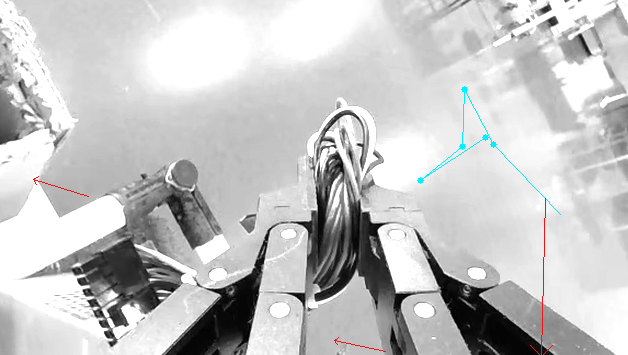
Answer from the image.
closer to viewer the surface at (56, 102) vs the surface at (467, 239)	The surface at (56, 102).
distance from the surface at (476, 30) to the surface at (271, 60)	2.36 metres.
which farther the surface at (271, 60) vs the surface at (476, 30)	The surface at (476, 30).
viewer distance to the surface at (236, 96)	1.79 metres.
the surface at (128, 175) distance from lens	1.40 metres.
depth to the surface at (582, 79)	5.57 metres.
